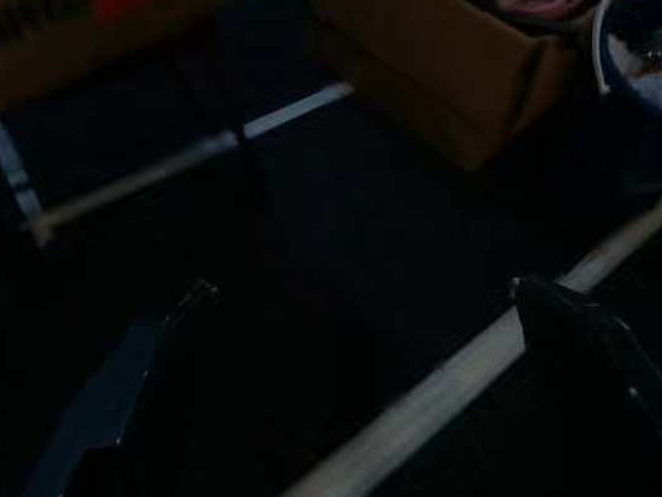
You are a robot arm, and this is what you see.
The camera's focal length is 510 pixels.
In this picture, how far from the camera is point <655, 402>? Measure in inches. 2.9 inches
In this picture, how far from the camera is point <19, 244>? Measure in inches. 33.7 inches
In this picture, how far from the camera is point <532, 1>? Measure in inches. 31.0 inches
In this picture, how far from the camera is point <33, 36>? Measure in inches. 18.1 inches
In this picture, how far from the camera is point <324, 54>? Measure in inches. 42.7 inches
